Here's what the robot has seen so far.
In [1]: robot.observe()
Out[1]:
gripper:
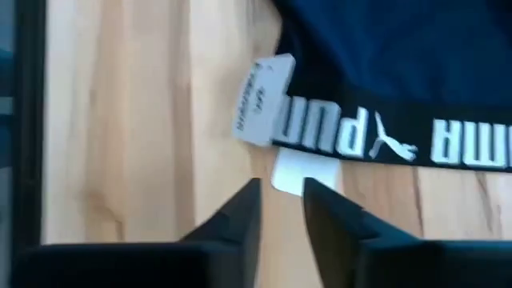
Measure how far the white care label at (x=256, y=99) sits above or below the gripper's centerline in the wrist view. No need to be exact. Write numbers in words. Up by three centimetres
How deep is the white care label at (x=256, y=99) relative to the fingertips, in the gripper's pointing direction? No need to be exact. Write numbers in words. Six centimetres
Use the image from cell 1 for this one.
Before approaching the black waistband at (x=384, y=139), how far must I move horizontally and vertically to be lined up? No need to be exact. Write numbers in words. Right by six centimetres / up by one centimetre
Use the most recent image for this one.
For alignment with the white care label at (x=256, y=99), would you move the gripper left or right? Left
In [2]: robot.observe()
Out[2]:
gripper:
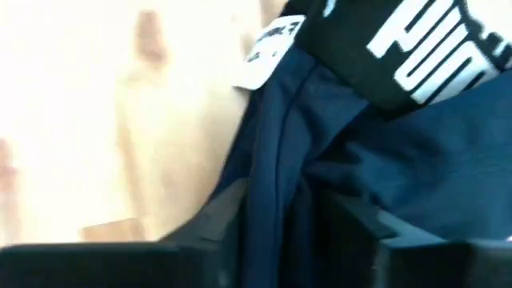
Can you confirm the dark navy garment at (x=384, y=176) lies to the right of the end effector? Yes
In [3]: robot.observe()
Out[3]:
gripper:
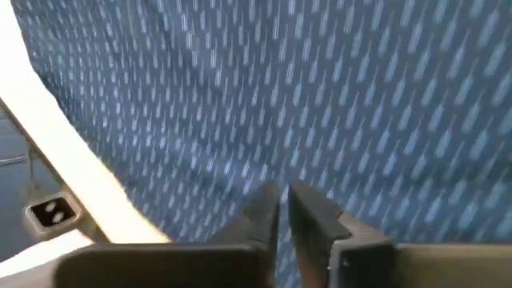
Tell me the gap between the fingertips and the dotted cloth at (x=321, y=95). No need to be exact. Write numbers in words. Nine centimetres
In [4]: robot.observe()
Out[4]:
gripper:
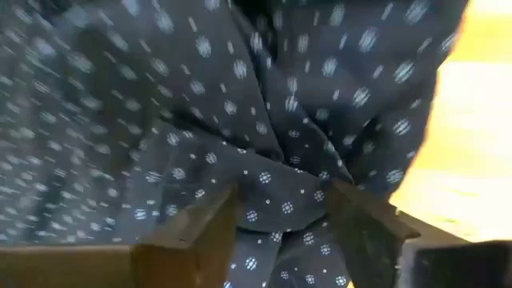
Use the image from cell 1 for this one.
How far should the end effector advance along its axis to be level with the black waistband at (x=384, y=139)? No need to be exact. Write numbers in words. Five centimetres
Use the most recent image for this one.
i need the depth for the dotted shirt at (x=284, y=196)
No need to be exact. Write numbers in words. Eleven centimetres
